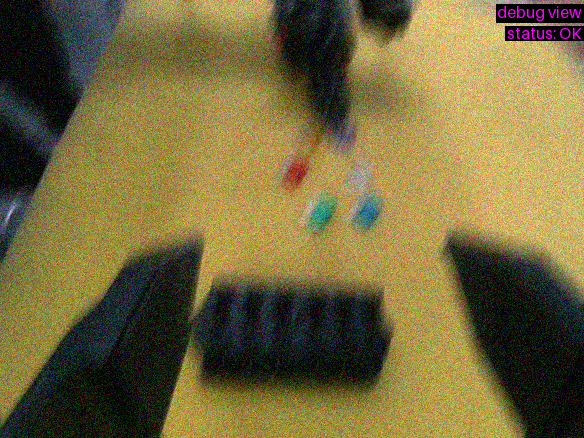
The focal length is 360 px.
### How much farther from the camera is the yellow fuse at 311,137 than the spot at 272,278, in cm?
7 cm

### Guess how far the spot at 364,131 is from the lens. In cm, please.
30 cm

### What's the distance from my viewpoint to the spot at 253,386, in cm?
18 cm

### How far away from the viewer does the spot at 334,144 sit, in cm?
29 cm

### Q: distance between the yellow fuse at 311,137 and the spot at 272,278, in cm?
13 cm

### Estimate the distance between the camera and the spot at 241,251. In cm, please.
22 cm

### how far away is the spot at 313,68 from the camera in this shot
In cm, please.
30 cm

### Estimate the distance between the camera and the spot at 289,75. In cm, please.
33 cm

